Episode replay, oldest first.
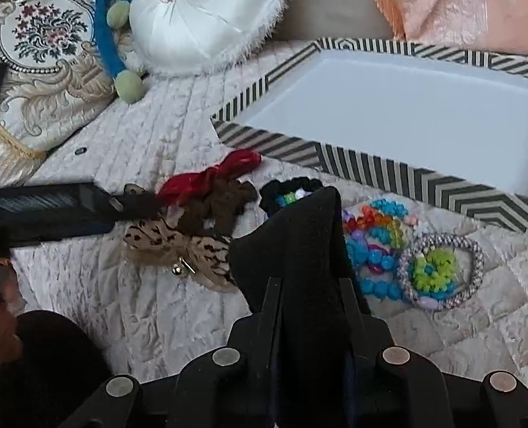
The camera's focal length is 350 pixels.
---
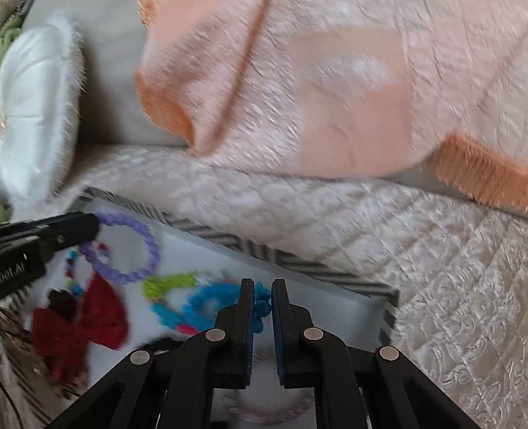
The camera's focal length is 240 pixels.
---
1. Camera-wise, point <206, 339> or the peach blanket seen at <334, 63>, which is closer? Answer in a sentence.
Of point <206, 339> and the peach blanket seen at <334, 63>, the lower depth value goes to point <206, 339>.
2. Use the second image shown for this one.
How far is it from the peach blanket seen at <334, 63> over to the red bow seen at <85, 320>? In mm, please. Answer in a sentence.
As the crow flies, the peach blanket seen at <334, 63> to the red bow seen at <85, 320> is 292 millimeters.
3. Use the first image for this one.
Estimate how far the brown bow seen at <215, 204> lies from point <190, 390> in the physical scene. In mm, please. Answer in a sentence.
The direct distance between point <190, 390> and the brown bow seen at <215, 204> works out to 234 millimeters.
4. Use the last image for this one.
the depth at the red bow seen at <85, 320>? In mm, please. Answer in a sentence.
The distance from the camera to the red bow seen at <85, 320> is 148 millimeters.
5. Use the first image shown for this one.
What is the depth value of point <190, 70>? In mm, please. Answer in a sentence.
Along the camera's viewing axis, point <190, 70> is 600 millimeters out.
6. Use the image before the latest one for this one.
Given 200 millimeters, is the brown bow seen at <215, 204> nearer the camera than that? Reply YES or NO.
NO
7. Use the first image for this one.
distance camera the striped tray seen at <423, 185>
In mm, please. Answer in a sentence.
The z-distance from the camera to the striped tray seen at <423, 185> is 236 millimeters.
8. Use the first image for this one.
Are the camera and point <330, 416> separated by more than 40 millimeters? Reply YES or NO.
YES
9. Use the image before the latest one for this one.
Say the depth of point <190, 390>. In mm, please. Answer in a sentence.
As far as I can tell, point <190, 390> is 64 millimeters from the camera.
